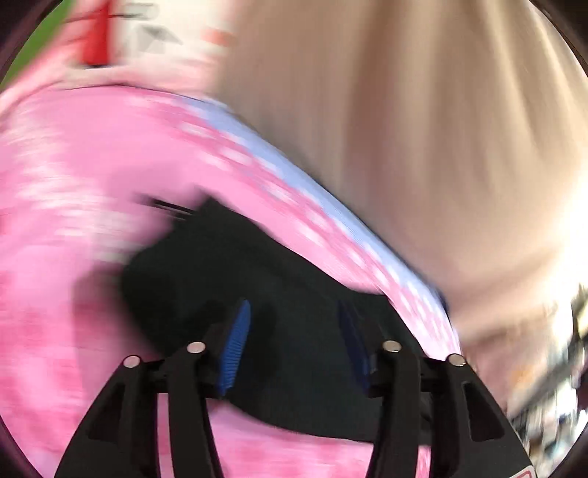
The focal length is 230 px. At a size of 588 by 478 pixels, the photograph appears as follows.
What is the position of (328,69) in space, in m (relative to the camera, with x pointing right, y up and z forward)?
(0.062, 0.329, 0.326)

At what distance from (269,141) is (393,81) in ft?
1.011

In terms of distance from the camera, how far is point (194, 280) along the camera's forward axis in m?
0.171

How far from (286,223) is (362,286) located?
17.9 cm

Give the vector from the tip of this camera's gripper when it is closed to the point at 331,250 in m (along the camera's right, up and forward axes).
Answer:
(0.063, 0.026, 0.260)

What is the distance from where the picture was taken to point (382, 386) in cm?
6.2

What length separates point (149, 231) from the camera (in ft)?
0.600

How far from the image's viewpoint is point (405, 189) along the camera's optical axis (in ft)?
1.387

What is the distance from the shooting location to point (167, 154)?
0.253 metres

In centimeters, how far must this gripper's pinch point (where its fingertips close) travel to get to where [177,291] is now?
9.5

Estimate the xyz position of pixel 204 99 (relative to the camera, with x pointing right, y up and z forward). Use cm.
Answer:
(-21.3, 34.5, 42.1)

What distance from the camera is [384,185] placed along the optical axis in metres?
0.443

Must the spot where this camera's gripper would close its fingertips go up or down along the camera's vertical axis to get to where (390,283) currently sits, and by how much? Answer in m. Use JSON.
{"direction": "down", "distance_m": 0.053}

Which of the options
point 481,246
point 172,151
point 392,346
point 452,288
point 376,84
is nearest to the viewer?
point 392,346

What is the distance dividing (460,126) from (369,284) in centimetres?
35.6

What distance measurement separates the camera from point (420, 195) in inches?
16.38

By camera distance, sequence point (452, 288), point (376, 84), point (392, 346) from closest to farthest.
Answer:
point (392, 346)
point (376, 84)
point (452, 288)

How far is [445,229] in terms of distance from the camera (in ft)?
1.453

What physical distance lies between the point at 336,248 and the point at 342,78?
324 millimetres

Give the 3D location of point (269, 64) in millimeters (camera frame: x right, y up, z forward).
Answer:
(-52, 373, 355)

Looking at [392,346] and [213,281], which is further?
[213,281]

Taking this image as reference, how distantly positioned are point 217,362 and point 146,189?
0.713 ft

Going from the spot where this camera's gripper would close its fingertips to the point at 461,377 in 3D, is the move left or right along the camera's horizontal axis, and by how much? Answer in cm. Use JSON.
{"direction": "right", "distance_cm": 5.7}

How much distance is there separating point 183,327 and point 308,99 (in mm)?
440

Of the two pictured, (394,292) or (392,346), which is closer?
(392,346)

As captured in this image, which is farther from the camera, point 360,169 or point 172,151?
point 360,169

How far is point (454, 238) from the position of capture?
0.449 metres
